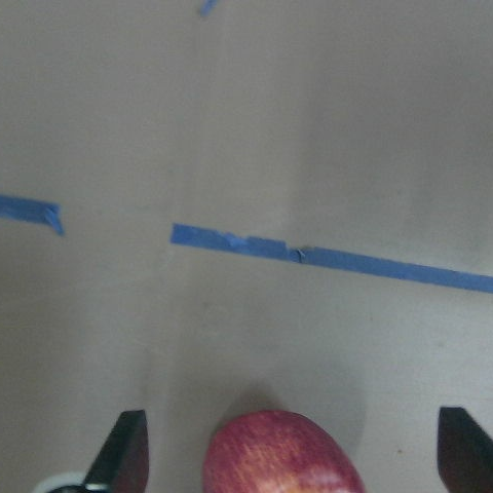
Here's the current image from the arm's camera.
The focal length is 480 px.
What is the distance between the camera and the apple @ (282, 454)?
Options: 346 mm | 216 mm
216 mm
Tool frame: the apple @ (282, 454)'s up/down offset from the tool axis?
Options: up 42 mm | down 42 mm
down 42 mm
